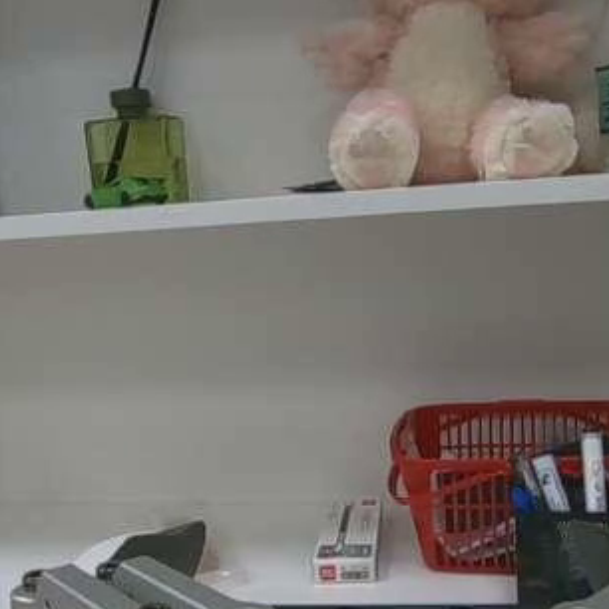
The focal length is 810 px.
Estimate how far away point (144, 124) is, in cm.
82.1
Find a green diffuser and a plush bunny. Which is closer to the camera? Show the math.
Green diffuser: at (136, 148), depth ~ 82.7 cm
Plush bunny: at (458, 36), depth ~ 68.0 cm
Comparison: 68.0 < 82.7
Answer: plush bunny
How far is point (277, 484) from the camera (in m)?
0.93
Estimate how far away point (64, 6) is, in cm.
83.5
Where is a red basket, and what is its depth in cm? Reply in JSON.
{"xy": [454, 506], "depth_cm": 71.0}
